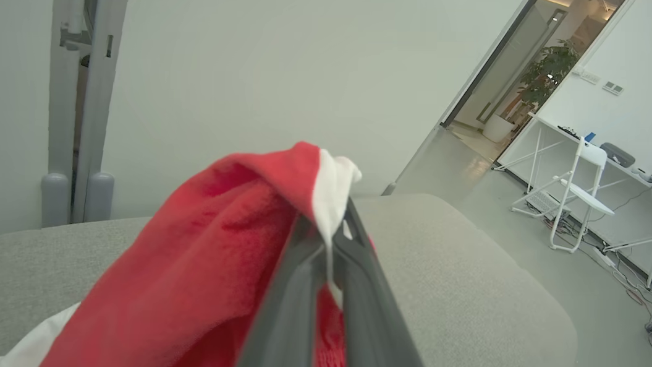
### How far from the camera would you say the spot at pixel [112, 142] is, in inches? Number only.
20.9

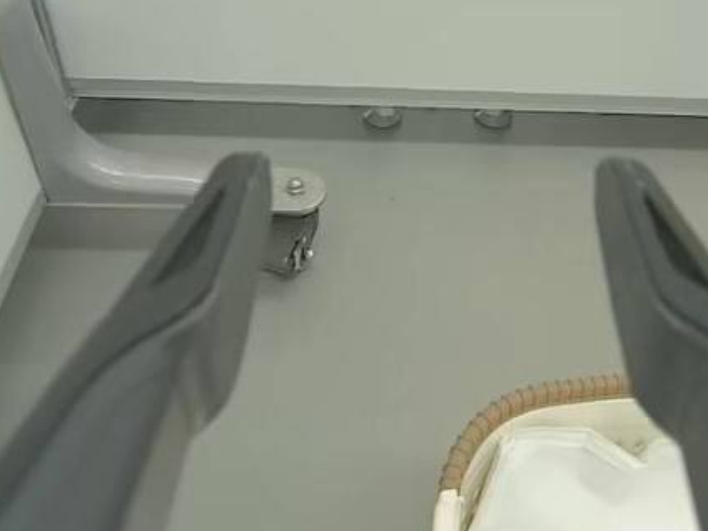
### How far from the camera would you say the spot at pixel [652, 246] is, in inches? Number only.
3.4

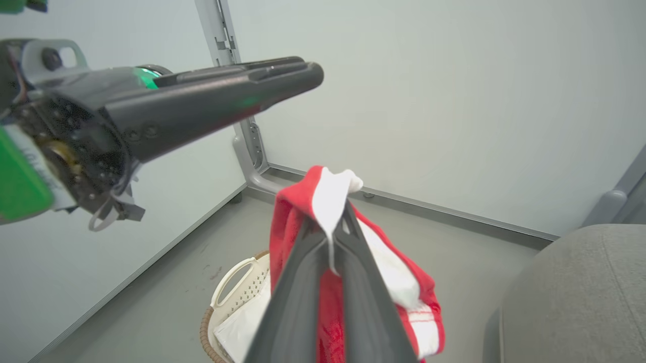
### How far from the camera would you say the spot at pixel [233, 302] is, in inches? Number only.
18.8

